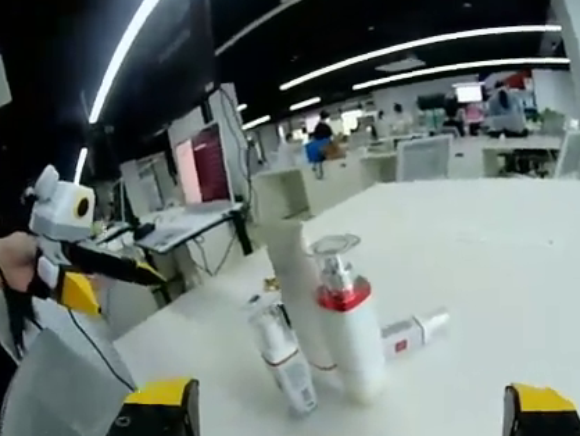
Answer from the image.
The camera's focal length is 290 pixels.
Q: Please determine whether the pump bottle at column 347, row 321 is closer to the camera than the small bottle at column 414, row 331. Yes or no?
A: Yes
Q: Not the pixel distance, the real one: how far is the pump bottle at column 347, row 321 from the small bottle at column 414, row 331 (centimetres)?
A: 12.8
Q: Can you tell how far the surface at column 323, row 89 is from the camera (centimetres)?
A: 549.8
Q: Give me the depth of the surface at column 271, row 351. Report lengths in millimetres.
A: 223
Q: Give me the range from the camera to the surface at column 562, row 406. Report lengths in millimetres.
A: 48
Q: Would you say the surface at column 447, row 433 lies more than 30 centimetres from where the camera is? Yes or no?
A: No
